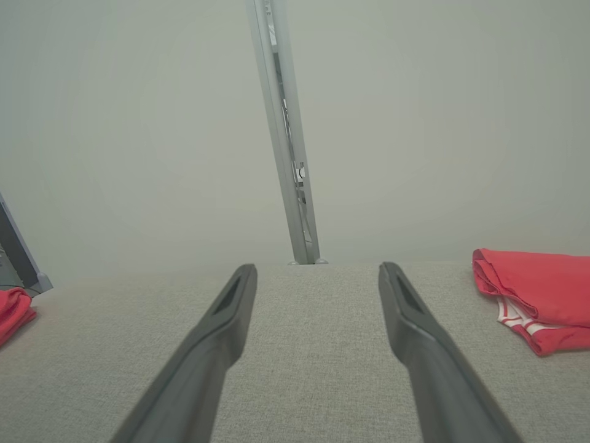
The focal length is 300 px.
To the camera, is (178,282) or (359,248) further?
(359,248)

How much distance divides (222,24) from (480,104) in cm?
59.2

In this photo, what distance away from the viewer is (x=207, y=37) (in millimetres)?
703

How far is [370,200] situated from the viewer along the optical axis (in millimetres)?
747

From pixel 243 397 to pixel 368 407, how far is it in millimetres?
109

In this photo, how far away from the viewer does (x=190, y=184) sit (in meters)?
0.849

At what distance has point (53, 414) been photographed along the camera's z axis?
0.291 m

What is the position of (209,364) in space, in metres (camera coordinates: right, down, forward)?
(-0.020, 0.034, 0.073)

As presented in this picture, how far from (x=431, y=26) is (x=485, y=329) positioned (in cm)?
58.6

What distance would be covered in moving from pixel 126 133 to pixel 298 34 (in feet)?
1.722

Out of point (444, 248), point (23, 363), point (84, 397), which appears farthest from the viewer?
point (444, 248)

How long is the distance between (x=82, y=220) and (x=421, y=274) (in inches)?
40.50

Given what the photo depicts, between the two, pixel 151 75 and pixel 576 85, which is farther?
pixel 151 75

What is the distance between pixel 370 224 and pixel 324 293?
0.396m

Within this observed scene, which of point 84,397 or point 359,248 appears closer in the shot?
point 84,397

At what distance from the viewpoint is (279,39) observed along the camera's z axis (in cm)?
67.8

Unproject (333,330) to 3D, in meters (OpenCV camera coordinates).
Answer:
(0.043, 0.120, 0.332)

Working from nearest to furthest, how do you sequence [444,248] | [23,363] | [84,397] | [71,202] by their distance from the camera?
1. [84,397]
2. [23,363]
3. [444,248]
4. [71,202]

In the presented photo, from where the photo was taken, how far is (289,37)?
670 millimetres

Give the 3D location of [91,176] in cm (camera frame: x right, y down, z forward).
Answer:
(-59.8, -13.3, 92.3)

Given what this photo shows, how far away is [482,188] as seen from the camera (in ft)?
2.172

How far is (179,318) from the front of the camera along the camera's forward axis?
0.414 m

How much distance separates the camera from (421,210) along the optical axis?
2.358 ft
